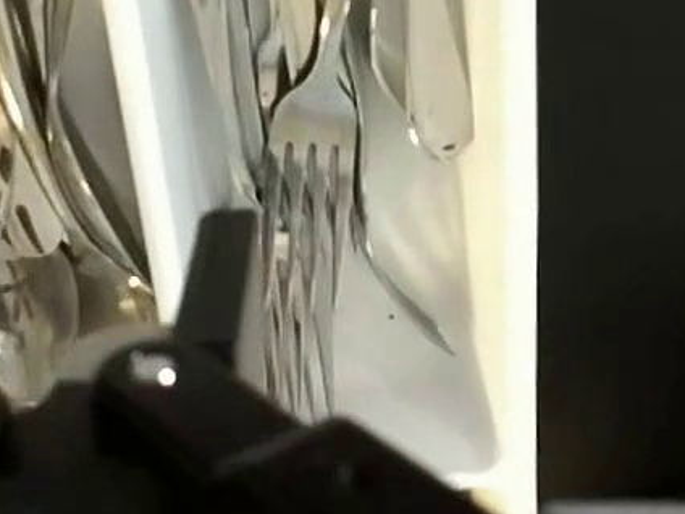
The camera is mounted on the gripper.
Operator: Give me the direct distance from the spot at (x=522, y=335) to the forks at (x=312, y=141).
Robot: 8.0 cm
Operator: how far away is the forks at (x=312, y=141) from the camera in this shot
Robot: 33.4 cm
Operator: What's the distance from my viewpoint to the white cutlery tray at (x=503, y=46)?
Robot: 29.3 cm
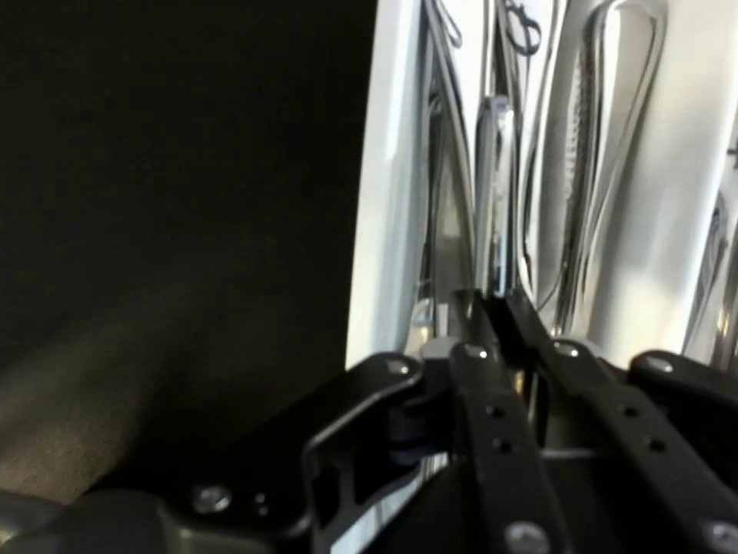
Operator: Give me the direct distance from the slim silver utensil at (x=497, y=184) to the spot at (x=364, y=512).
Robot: 10.4 cm
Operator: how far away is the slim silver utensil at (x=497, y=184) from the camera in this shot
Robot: 17.1 cm
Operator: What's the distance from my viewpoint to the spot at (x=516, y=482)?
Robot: 7.8 cm
